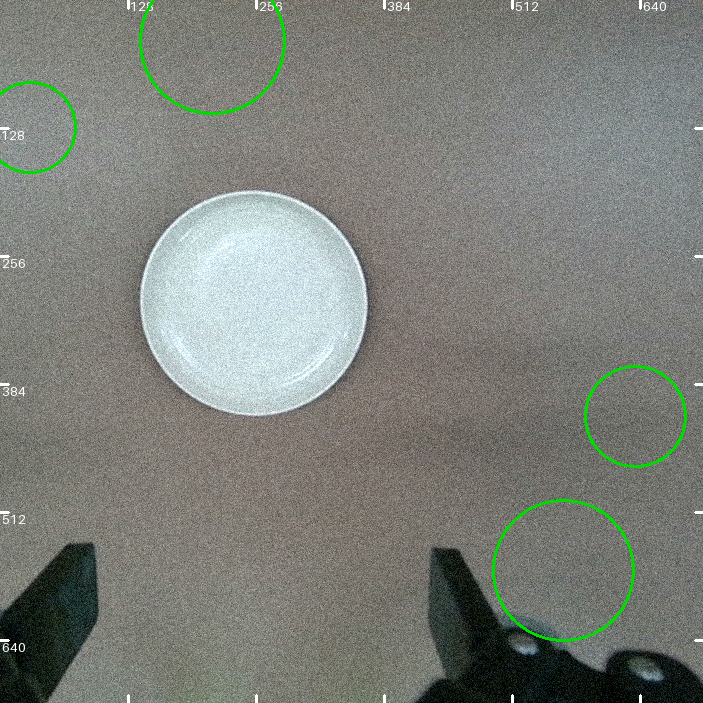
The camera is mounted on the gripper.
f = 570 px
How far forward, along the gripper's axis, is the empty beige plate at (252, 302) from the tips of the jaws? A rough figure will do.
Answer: About 36 cm.
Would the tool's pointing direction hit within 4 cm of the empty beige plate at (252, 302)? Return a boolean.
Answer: False
